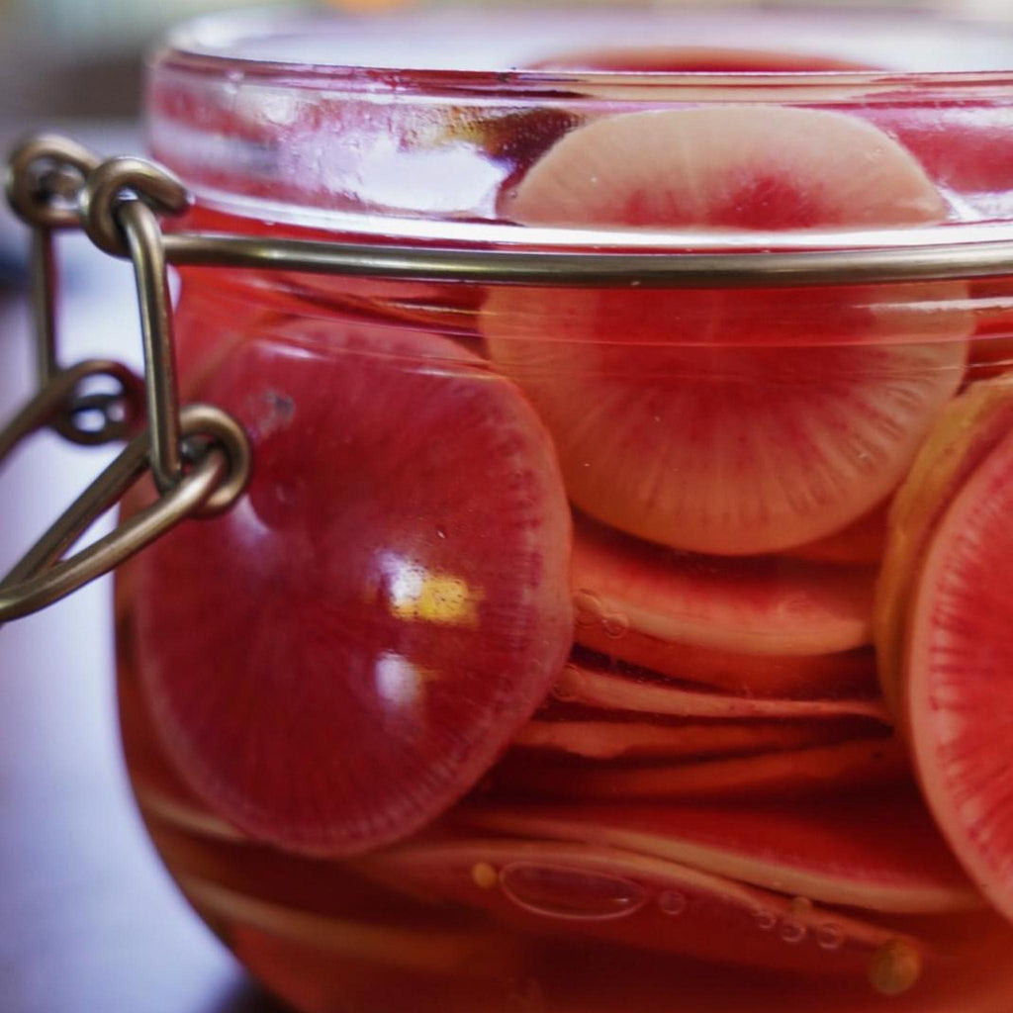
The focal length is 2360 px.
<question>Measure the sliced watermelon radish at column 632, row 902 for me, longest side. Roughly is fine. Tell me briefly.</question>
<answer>Best guess, 2 inches.</answer>
